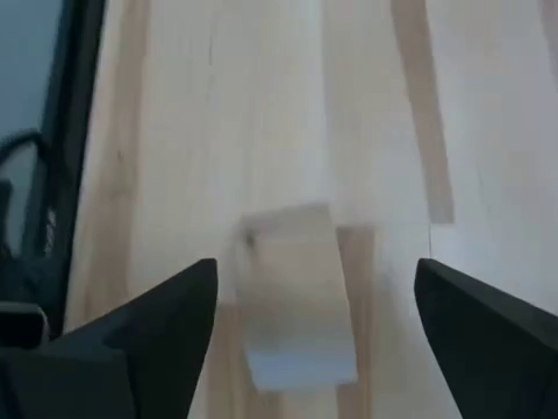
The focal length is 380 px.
Input: what is distance of the spot at (x=364, y=179) to the camera
Round it.
Output: 13cm
Input: Is the spot at (x=154, y=41) at a shallower depth than the tan wooden arch-shaped block @ (x=297, y=296)? Yes or no?
Output: No
Input: Distance, the tan wooden arch-shaped block @ (x=297, y=296) to the spot at (x=287, y=121)? Round it.
Output: 7cm
Input: Please tell me the depth of the spot at (x=171, y=214) as seen from the camera. Round it.
Output: 14cm
Input: In the actual world, the spot at (x=154, y=41) is how far from the spot at (x=158, y=206)? Round it.
Output: 8cm
Input: Depth of the spot at (x=104, y=239) from the viewer? Round it.
Output: 14cm
